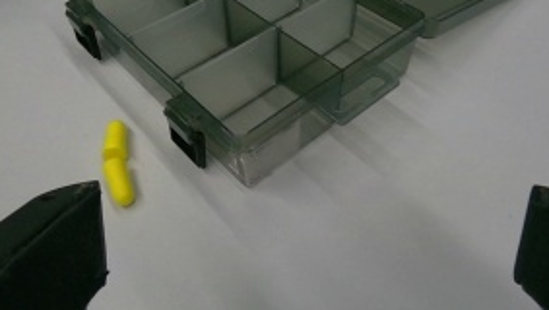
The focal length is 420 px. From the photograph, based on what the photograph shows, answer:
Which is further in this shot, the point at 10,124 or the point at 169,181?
the point at 10,124

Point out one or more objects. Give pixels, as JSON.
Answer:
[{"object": "box", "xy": [229, 53]}]

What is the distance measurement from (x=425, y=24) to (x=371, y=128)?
64 mm

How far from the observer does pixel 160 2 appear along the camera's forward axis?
0.28 metres

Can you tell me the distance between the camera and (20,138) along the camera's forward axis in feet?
0.78

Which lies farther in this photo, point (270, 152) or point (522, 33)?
point (522, 33)

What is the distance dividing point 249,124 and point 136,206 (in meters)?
0.07

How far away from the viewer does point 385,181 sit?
21.2 centimetres

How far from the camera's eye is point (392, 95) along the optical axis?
24.9cm

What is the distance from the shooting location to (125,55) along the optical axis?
270 millimetres

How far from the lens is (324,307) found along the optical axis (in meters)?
0.17

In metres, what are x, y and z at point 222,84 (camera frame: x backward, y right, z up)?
(-0.222, -0.028, 0.037)

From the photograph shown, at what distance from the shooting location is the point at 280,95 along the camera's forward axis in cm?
25.0

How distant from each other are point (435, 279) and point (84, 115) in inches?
8.21

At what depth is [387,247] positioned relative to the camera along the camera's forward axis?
18.9 cm

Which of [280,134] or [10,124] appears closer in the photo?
[280,134]

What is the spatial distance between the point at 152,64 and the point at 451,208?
6.32 inches

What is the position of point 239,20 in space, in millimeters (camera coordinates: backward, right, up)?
(-252, -21, 80)
